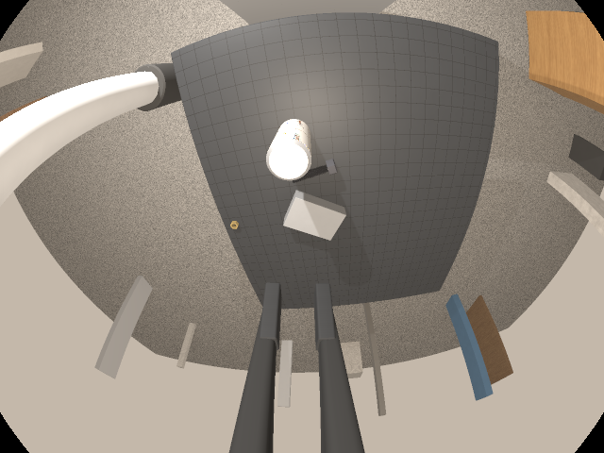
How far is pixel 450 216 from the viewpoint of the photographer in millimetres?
445

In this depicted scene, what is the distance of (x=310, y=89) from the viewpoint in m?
0.30

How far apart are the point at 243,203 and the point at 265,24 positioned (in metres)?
0.34

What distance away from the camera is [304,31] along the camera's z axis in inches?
9.51

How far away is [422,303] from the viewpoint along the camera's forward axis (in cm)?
213.0

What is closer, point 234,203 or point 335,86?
point 335,86

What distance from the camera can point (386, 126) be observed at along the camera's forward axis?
1.096ft

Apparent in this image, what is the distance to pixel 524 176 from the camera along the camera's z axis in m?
1.11

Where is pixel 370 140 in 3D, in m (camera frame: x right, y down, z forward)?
(0.119, -0.150, 0.351)

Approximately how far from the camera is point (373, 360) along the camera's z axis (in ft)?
4.18

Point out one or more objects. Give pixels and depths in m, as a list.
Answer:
- box (313, 215): 0.418 m
- can (290, 151): 0.236 m
- bolt (320, 170): 0.373 m

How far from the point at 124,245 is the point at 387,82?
2392 mm

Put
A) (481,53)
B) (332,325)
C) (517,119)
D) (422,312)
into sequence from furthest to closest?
(422,312)
(517,119)
(481,53)
(332,325)

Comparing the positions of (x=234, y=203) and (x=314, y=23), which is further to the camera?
(x=234, y=203)

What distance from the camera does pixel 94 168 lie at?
116.4cm

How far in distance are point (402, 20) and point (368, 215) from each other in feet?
1.26

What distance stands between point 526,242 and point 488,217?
1.00 metres

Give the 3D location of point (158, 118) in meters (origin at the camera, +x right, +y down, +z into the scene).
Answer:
(-0.853, -0.640, 1.004)
